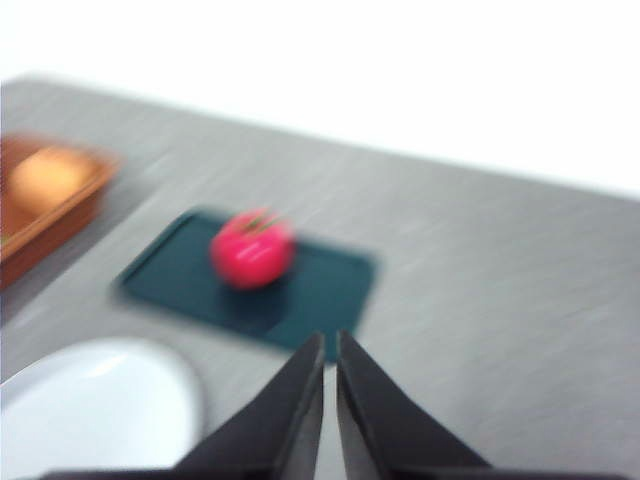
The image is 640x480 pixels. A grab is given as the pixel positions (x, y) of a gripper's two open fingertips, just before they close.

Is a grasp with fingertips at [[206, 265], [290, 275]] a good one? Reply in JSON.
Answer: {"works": false, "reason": "slips"}

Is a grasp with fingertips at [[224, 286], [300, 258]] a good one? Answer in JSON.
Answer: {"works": false, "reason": "slips"}

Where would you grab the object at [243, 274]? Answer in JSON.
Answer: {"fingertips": [[210, 256], [295, 250]]}

